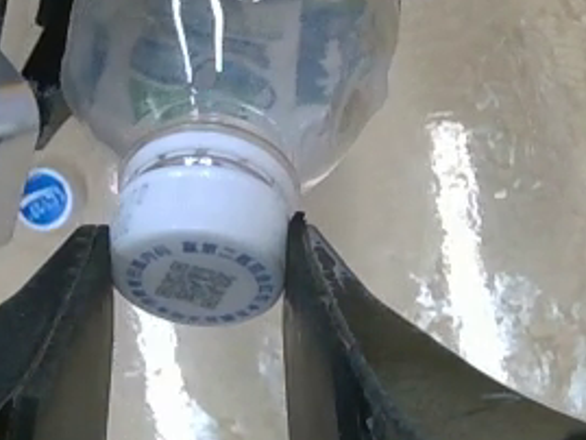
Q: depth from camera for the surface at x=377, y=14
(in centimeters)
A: That's 17.0 centimeters.
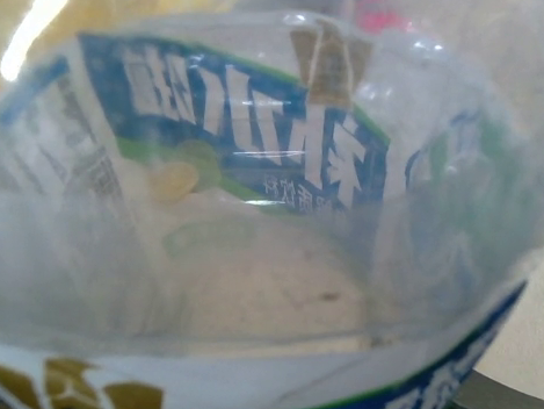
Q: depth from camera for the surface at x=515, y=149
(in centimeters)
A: That's 24.6 centimeters.
